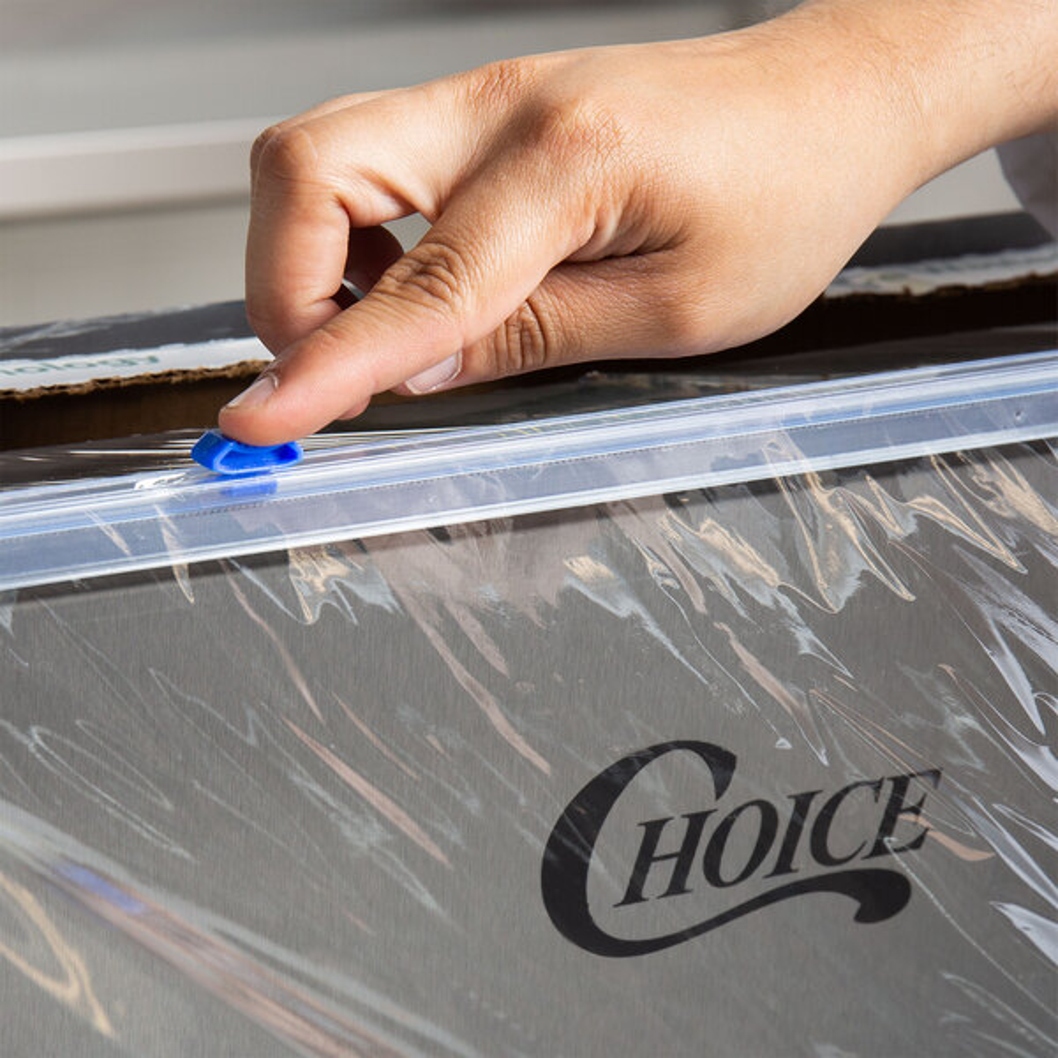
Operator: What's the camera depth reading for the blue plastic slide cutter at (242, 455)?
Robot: Roughly 15.0 inches from the viewpoint.
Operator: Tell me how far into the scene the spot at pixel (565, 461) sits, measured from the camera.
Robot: 15.4 inches or so.
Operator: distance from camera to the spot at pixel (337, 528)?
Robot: Roughly 14.7 inches from the viewpoint.
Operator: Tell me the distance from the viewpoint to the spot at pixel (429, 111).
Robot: The spot at pixel (429, 111) sits about 16.3 inches away.
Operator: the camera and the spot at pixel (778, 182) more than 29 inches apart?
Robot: No
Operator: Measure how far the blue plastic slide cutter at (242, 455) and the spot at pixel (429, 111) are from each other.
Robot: About 3.6 inches, straight-line.
